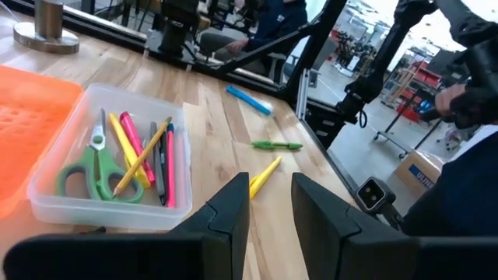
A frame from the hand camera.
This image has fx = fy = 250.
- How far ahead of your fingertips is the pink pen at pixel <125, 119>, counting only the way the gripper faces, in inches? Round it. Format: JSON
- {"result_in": 10}
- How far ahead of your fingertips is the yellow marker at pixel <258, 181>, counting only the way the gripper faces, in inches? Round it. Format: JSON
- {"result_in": 9}
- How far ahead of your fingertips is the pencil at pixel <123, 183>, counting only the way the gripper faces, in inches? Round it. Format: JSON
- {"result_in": 5}
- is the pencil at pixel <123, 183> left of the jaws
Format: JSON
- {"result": true}
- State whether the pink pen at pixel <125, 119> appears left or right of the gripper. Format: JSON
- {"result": "left"}
